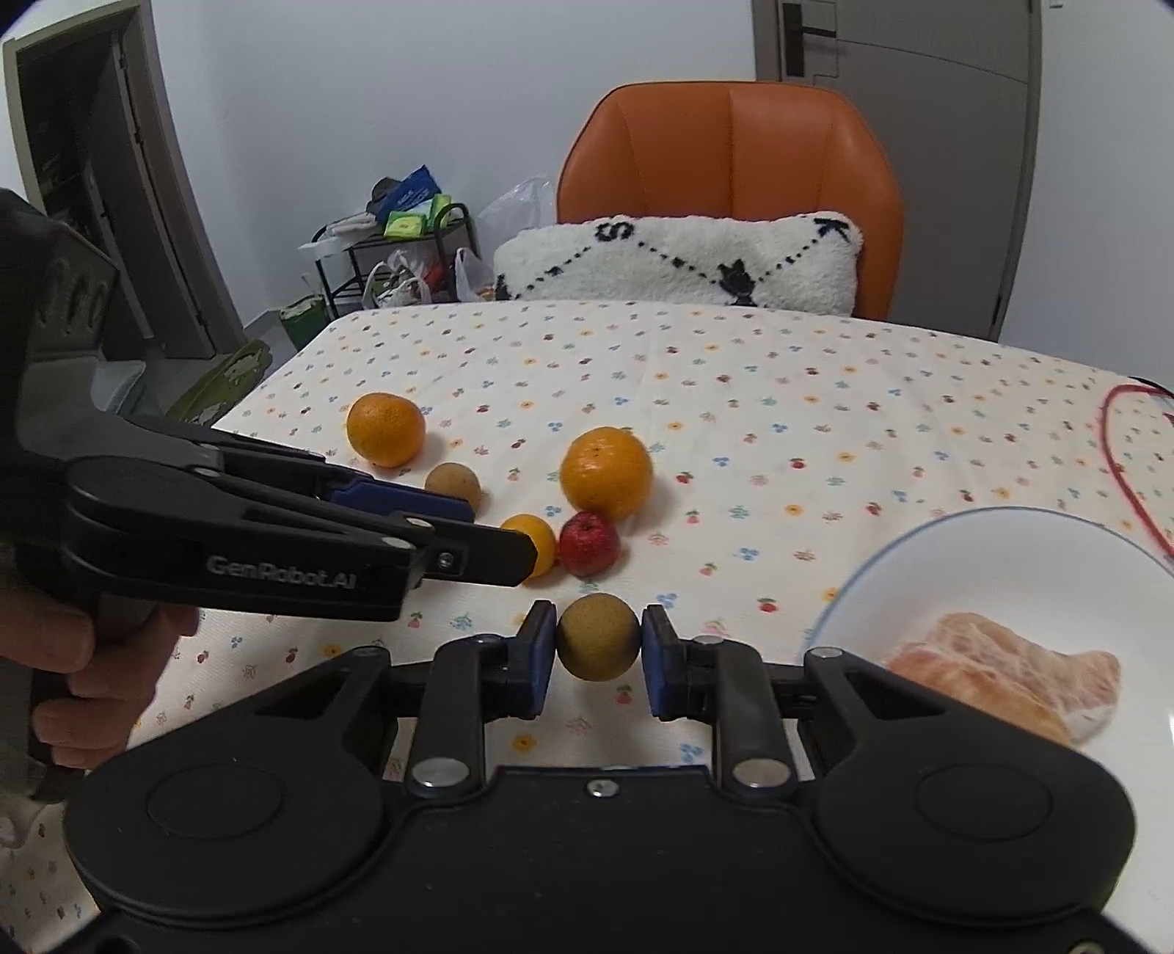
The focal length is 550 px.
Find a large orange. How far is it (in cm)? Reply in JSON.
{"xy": [605, 475], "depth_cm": 22.1}
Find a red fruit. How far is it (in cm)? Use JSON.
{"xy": [588, 541], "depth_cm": 21.0}
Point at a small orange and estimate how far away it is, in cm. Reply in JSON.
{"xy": [385, 425], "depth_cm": 26.1}
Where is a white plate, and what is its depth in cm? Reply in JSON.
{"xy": [1025, 551], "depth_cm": 16.2}
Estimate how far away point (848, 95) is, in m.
1.17
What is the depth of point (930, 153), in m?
1.20
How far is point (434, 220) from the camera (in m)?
1.66
